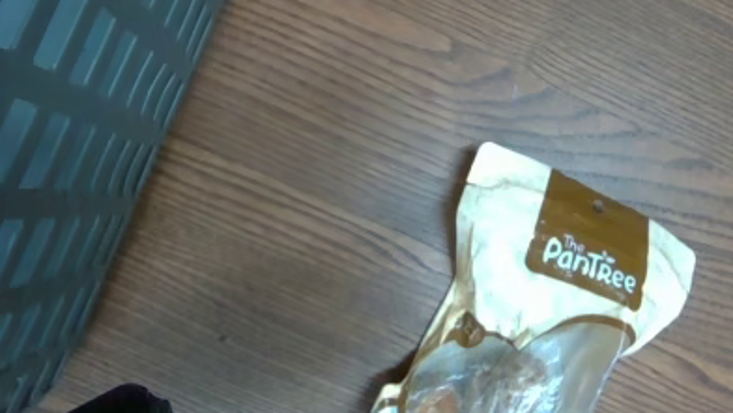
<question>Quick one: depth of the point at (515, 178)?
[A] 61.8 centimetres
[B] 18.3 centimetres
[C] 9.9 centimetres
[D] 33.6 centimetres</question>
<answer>D</answer>
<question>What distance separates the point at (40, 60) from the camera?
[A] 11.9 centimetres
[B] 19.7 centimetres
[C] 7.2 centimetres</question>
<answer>B</answer>
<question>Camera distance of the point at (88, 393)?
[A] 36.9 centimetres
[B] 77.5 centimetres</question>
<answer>A</answer>
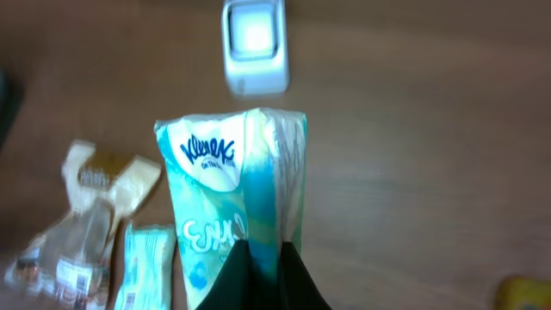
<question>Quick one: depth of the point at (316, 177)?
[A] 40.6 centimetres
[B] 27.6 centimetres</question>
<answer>A</answer>
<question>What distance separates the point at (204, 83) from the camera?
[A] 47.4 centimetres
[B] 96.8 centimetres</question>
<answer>A</answer>
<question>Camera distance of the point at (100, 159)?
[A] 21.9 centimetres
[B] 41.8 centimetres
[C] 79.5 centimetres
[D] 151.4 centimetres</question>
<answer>B</answer>
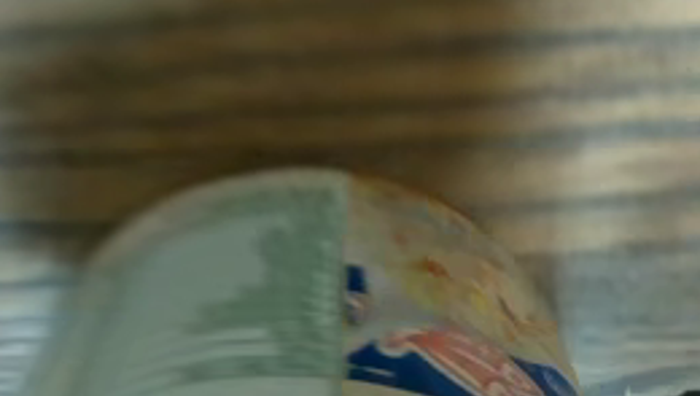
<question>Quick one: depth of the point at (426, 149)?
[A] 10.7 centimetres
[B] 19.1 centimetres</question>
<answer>A</answer>
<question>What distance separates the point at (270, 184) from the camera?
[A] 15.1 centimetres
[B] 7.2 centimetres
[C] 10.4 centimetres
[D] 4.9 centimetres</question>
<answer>C</answer>
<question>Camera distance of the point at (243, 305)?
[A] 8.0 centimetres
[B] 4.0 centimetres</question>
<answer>A</answer>
